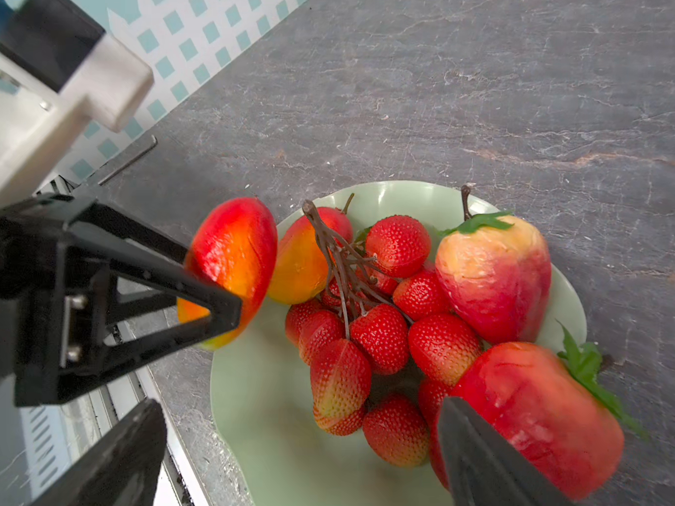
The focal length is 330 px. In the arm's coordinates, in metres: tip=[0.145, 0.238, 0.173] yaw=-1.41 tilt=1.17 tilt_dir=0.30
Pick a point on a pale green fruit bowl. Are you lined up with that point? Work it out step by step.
Pale green fruit bowl: pixel (324, 489)
Where the gripper would land if it went straight down: (373, 472)
Error right in the picture ≈ -0.027 m
Error up in the picture ≈ -0.008 m
Picture right, in the arm's axes = (cos(yaw), sin(yaw)) = (cos(-1.41), sin(-1.41)) = (0.160, -0.987)
Picture up, in the arm's axes = (-sin(yaw), cos(yaw)) = (0.987, 0.160)
Move = error right × picture right + error up × picture up = -0.027 × (0.160, -0.987) + (-0.008) × (0.987, 0.160) = (-0.012, 0.025) m
New position = tip + move = (0.145, 0.238) + (-0.012, 0.025) = (0.133, 0.263) m
Distance to move = √((-0.012)² + 0.025²) = 0.028 m
Lined up (within 0.02 m)? 0.028 ≥ 0.02, so no
